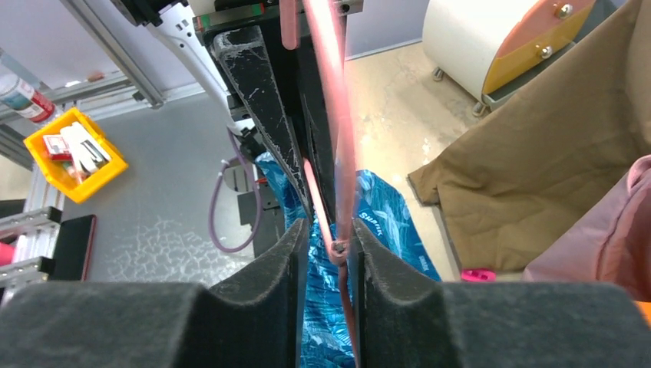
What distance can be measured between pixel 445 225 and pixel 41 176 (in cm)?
87.3

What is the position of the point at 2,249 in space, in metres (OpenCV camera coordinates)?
(-0.651, 0.119, 0.652)

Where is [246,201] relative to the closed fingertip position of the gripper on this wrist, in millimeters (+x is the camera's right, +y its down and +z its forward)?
(-165, 8, 498)

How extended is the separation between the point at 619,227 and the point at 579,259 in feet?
0.239

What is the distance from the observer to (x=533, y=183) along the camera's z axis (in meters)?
0.516

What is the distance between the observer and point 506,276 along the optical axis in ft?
1.736

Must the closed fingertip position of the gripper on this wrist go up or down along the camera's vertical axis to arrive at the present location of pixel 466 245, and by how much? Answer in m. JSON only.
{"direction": "down", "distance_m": 0.077}

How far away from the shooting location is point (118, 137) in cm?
76.4

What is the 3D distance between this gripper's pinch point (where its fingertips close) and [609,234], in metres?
0.307

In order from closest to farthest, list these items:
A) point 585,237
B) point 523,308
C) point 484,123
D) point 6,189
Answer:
point 523,308 → point 585,237 → point 484,123 → point 6,189

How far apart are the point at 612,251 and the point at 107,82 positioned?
110.9 centimetres

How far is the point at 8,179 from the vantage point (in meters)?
1.234

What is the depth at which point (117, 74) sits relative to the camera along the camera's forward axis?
91.2 cm

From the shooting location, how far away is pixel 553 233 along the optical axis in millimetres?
519

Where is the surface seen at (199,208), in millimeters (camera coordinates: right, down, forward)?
(-259, 37, 653)

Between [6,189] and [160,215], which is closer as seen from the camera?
[160,215]

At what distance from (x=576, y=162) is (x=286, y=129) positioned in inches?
17.96

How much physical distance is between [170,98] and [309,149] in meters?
0.745

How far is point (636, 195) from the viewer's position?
0.272 m

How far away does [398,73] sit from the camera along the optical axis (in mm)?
758

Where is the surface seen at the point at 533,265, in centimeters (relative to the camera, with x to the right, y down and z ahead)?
(27.3, 10.3, 44.6)

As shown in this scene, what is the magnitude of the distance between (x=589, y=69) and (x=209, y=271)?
611 millimetres

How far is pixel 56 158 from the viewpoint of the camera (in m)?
0.680

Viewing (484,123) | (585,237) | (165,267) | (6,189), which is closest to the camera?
(585,237)

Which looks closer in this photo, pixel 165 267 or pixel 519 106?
pixel 519 106

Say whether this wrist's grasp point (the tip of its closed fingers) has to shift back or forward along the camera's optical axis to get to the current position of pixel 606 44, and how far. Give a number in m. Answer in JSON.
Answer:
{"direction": "forward", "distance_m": 0.165}

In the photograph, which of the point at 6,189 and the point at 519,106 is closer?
the point at 519,106
